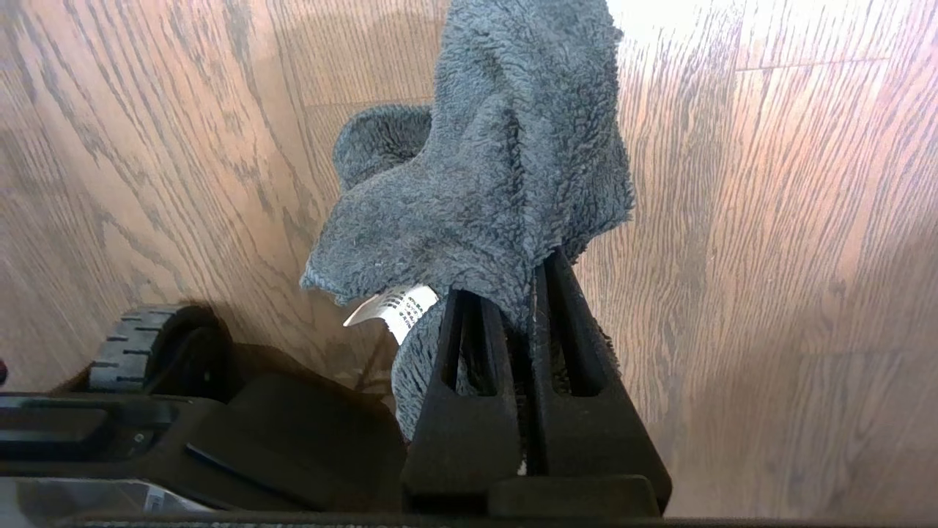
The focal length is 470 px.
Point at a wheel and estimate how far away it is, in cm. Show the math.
Location: (164, 349)
Endpoints: (101, 345), (229, 353)
Size in pixels = sqrt((229 - 101)**2 + (353 - 345)**2) = 128 px
Physical size ~ 12.5 cm
Depth = focal length * physical size / size in pixels = 470 * 12.5 / 128 = 45.9 cm
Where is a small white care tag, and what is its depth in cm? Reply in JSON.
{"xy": [399, 301], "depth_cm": 13.0}
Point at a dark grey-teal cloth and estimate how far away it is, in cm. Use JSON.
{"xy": [484, 174], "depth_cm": 10.8}
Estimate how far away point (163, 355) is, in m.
0.448
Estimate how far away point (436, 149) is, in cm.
12.0
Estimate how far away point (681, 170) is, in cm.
43.7
